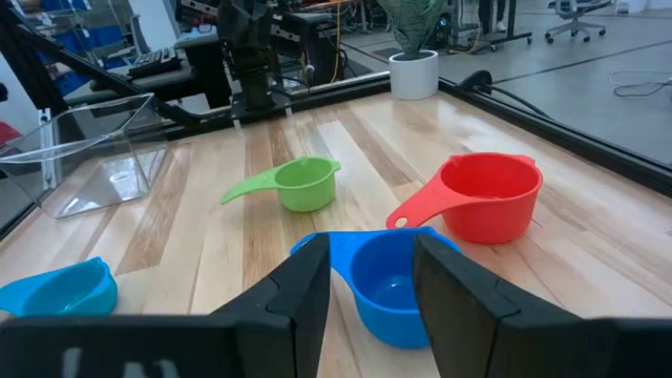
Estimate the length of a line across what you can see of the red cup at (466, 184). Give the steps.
Real span ≈ 7.8 cm
Edges: (459, 235), (472, 153)
Span in pixels = sqrt((472 - 459)^2 + (235 - 153)^2) = 83 px
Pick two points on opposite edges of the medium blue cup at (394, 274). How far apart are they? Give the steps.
Real span ≈ 8.0 cm
Edges: (393, 230), (398, 347)
Span in pixels = sqrt((398 - 393)^2 + (347 - 230)^2) = 117 px
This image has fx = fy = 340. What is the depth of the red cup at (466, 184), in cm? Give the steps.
Distance from the camera = focal length * real span / span in pixels = 340 * 7.8 / 83 = 32.0 cm
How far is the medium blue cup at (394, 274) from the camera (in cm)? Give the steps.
Distance from the camera = focal length * real span / span in pixels = 340 * 8.0 / 117 = 23.2 cm
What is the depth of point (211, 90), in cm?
107.3
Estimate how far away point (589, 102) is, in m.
2.46
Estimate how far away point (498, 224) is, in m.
0.27
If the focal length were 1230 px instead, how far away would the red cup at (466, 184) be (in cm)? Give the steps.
Distance from the camera = focal length * real span / span in pixels = 1230 * 7.8 / 83 = 115.6 cm
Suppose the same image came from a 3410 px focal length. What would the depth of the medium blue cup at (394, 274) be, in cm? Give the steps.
Distance from the camera = focal length * real span / span in pixels = 3410 * 8.0 / 117 = 233.2 cm
